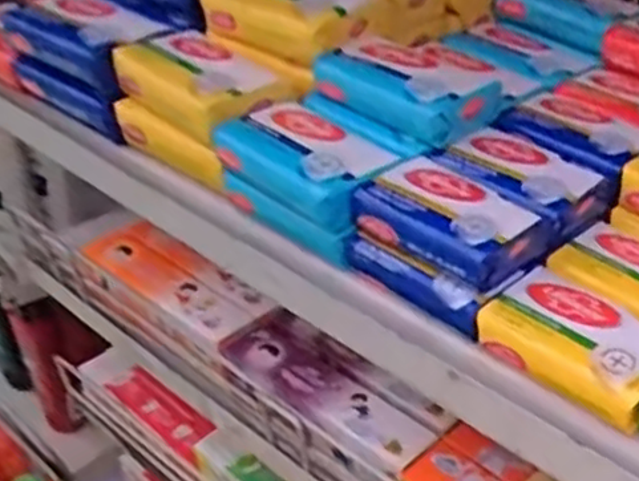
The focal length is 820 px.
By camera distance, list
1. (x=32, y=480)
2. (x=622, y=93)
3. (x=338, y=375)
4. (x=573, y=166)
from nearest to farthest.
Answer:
(x=573, y=166) < (x=622, y=93) < (x=338, y=375) < (x=32, y=480)

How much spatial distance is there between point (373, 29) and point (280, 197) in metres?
0.12

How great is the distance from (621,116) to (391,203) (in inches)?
5.29

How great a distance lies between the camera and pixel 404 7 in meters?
0.48

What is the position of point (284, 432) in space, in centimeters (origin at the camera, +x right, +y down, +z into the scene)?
(-2.1, 11.6, 49.6)

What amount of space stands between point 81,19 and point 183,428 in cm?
31.1

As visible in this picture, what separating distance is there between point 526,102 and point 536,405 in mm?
181

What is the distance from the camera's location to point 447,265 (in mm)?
338

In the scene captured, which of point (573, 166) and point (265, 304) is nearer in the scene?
point (573, 166)

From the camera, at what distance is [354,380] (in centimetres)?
48.2

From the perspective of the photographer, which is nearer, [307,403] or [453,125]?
[453,125]

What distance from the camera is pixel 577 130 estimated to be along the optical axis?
40.2 centimetres

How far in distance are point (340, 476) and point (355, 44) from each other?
0.24 metres

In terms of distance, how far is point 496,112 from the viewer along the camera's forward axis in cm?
41.9

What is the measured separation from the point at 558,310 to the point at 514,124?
0.14m

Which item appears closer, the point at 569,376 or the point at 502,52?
the point at 569,376

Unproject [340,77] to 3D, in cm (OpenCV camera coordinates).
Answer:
(1.2, -8.1, 43.1)

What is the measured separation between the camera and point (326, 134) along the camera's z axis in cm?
40.9

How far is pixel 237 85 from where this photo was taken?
1.411ft

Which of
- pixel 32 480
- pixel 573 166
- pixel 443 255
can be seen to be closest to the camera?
pixel 443 255

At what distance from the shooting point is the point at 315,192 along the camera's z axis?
372 millimetres

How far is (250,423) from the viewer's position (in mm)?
515

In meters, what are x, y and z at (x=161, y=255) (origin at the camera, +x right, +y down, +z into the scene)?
(-0.102, 0.012, 0.572)
